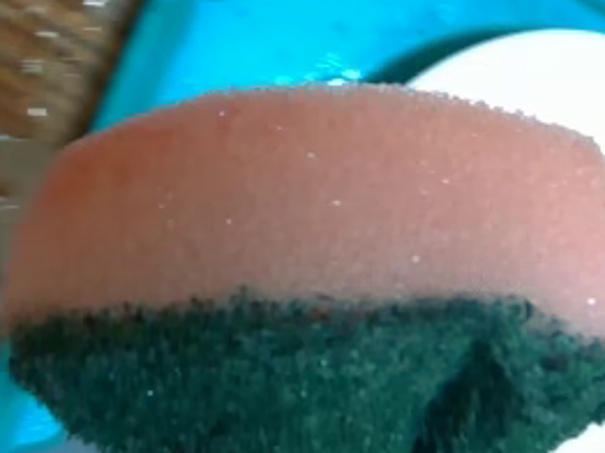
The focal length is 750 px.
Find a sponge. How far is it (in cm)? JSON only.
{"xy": [329, 308], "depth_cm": 6.2}
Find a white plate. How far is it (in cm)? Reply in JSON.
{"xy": [578, 79], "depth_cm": 25.1}
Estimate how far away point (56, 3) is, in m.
0.209
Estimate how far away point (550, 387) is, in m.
0.068
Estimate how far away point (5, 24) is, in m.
0.206
